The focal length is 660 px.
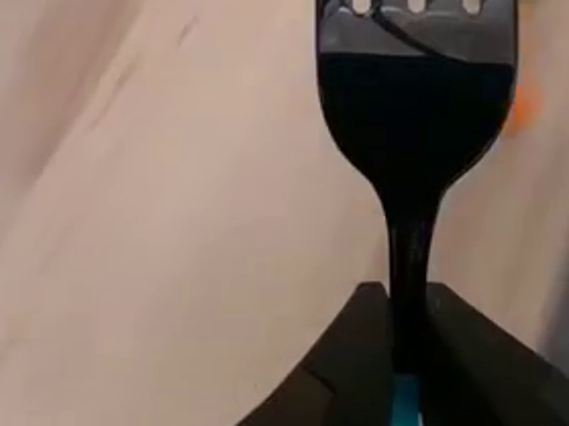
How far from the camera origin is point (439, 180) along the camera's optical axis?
0.09m

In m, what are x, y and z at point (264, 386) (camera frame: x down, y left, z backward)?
(0.055, 0.006, -0.214)

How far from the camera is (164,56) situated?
0.22 metres

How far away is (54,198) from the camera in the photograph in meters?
0.21

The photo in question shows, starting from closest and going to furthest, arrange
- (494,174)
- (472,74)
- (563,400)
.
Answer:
1. (563,400)
2. (472,74)
3. (494,174)

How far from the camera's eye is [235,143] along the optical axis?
0.725 ft

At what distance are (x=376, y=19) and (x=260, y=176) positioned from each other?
132mm

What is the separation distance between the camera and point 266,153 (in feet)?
0.73

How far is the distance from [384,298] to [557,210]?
0.16 meters

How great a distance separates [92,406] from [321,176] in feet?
0.33

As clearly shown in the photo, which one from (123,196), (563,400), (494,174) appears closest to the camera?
(563,400)

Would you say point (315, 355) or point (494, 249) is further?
point (494, 249)

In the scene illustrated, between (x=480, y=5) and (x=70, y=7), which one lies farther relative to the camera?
(x=70, y=7)

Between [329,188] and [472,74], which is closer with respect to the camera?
[472,74]

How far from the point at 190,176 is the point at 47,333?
0.06 meters

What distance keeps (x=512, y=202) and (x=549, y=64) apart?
0.06 metres

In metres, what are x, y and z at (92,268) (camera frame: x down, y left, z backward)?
(0.017, 0.058, -0.210)

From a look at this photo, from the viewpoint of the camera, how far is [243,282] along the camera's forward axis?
8.52 inches

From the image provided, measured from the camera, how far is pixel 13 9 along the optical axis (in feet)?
0.70

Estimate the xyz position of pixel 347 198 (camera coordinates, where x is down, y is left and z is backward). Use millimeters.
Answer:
(-5, -22, -225)

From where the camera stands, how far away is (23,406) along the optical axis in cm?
20.2

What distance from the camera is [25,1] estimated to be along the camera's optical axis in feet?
0.71

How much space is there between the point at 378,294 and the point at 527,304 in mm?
150
